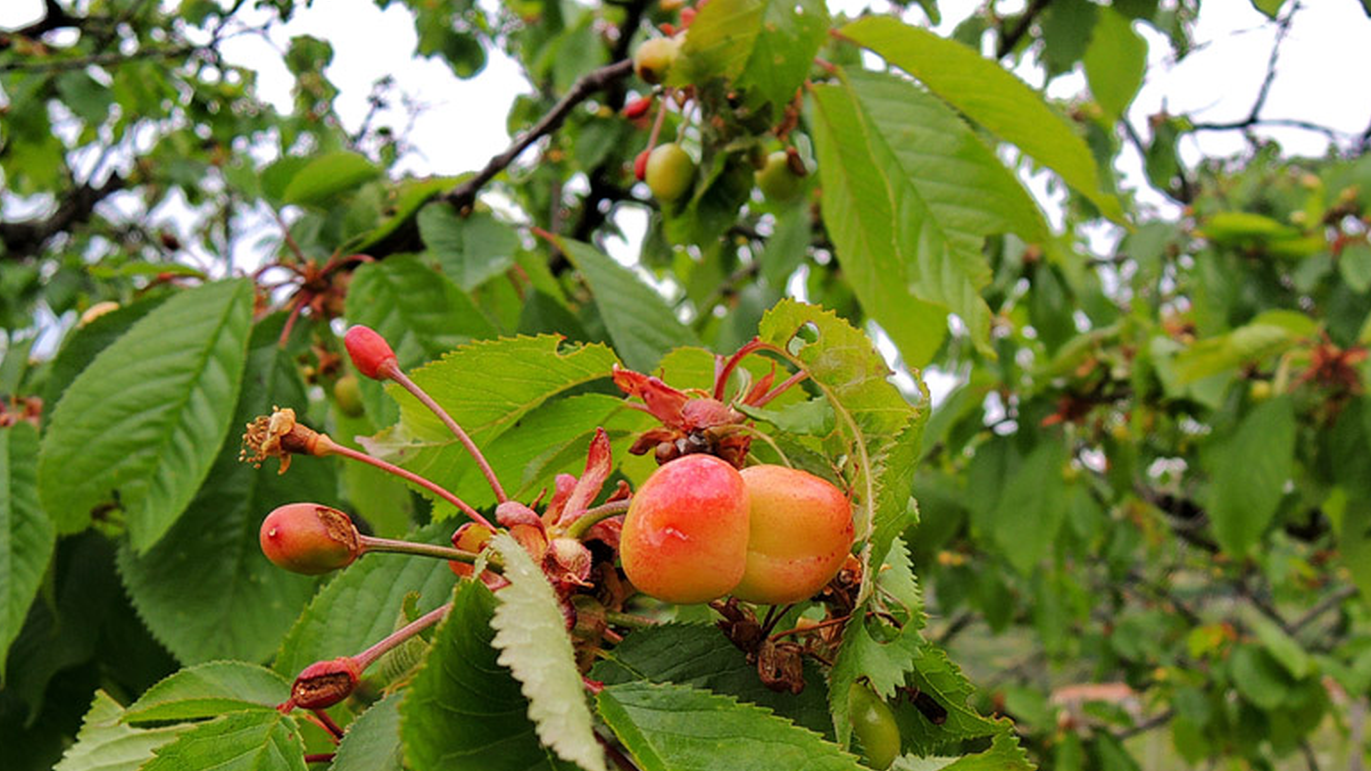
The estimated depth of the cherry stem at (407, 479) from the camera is 19.3 cm.
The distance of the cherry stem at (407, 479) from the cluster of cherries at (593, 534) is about 3.2 cm.
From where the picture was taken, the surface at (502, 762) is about 15.1 cm away.
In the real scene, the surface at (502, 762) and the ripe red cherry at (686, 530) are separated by 3.5 cm, point to point.
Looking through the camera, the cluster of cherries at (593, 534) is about 18.3 cm away.
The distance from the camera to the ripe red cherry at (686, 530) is 15.9 cm.
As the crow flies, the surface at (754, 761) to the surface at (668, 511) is 3.2 cm.
